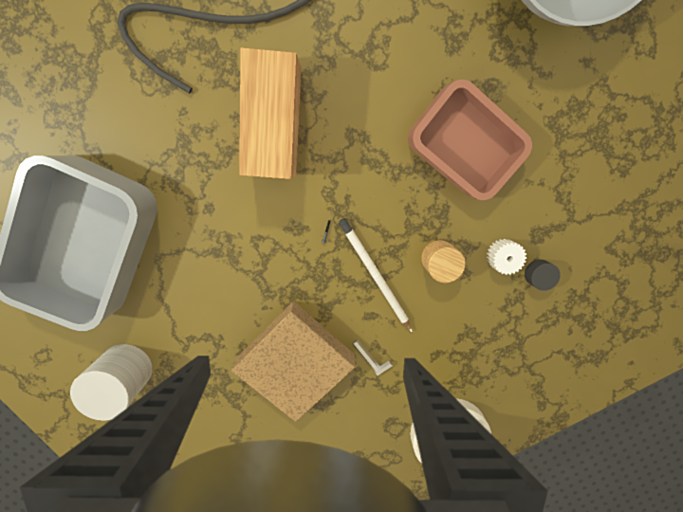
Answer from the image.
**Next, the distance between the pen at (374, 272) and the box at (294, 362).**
As the crow flies, the pen at (374, 272) to the box at (294, 362) is 123 millimetres.

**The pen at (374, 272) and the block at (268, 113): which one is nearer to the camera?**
Looking at the pen at (374, 272) and the block at (268, 113), what sits nearer the lens is the block.

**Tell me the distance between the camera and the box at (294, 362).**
The camera sees the box at (294, 362) at a depth of 401 millimetres.

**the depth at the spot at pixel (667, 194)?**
The depth of the spot at pixel (667, 194) is 397 millimetres.

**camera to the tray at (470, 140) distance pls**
The range from the camera to the tray at (470, 140) is 374 millimetres.

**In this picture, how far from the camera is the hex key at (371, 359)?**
The range from the camera to the hex key at (371, 359) is 428 millimetres.

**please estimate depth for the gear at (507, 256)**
The gear at (507, 256) lies at roughly 390 millimetres from the camera.

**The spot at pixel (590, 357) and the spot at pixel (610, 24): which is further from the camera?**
Of the spot at pixel (590, 357) and the spot at pixel (610, 24), the one with the larger depth is the spot at pixel (590, 357).

